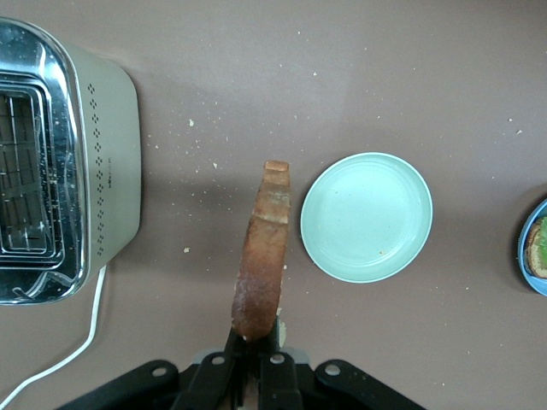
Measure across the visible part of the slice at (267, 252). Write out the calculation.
Real size ≈ 1.8 cm
Edges: (242, 248), (285, 255)
Apparent size = √((285 - 242)² + (255 - 248)²) = 44 px
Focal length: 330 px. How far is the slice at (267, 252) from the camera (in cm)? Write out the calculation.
Depth = focal length × real size / apparent size = 330 × 1.8 / 44 = 13.5 cm
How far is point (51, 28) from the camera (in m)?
0.41
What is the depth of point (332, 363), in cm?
11.1
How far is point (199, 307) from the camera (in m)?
0.52
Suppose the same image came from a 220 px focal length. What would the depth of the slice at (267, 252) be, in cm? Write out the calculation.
Depth = focal length × real size / apparent size = 220 × 1.8 / 44 = 9.0 cm
